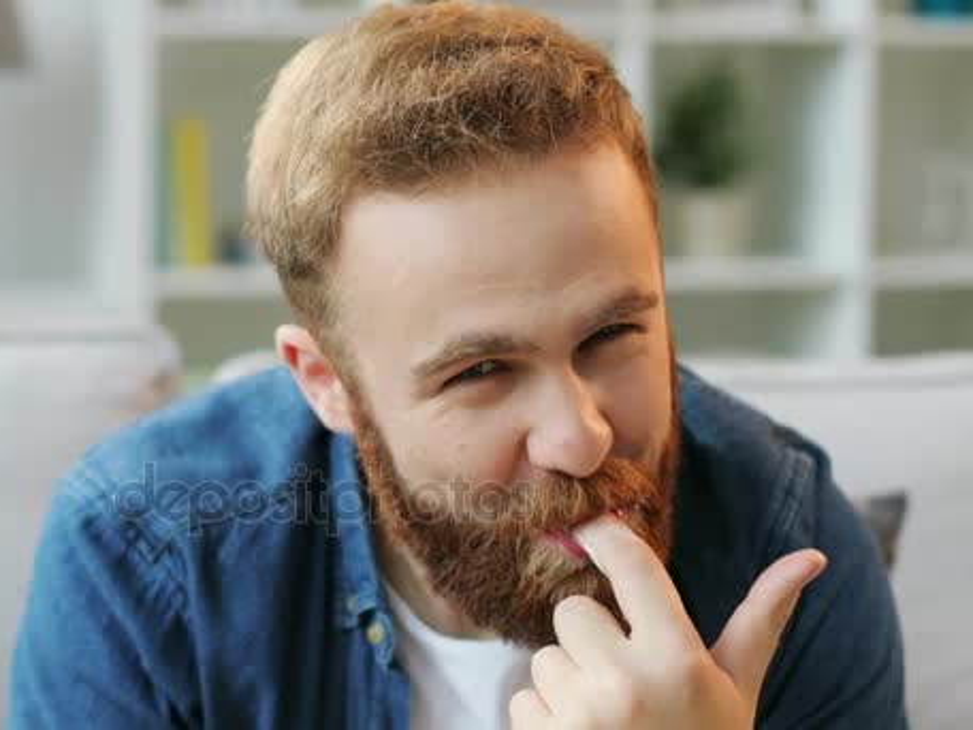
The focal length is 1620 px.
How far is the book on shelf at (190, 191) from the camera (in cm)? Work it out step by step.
Opposite edges: (187, 116), (192, 267)
Actual span ≈ 29.6 cm
Apparent span = √((192 - 187)² + (267 - 116)²) = 151 px
Distance = focal length × actual span / apparent span = 1620 × 29.6 / 151 = 317.6 cm
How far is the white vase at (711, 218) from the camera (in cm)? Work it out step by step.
Opposite edges: (671, 221), (752, 221)
Actual span ≈ 17.2 cm
Apparent span = 752 - 671 = 81 px
Distance = focal length × actual span / apparent span = 1620 × 17.2 / 81 = 344.0 cm
